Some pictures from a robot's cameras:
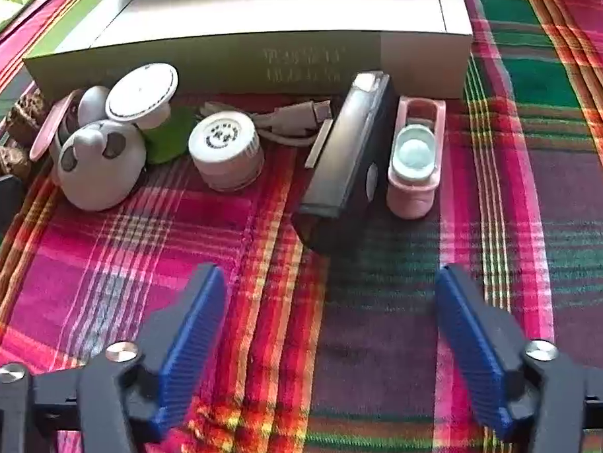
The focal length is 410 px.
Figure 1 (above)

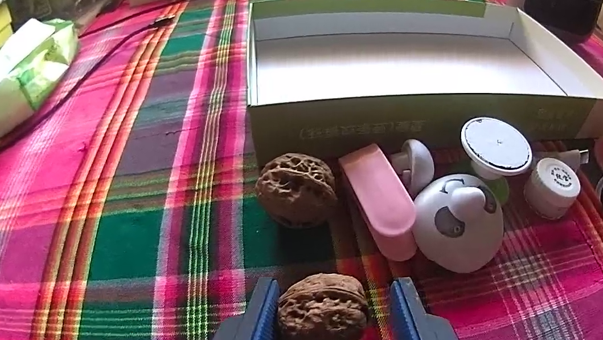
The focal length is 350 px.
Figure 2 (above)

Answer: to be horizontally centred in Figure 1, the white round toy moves right.
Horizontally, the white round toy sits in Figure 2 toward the right.
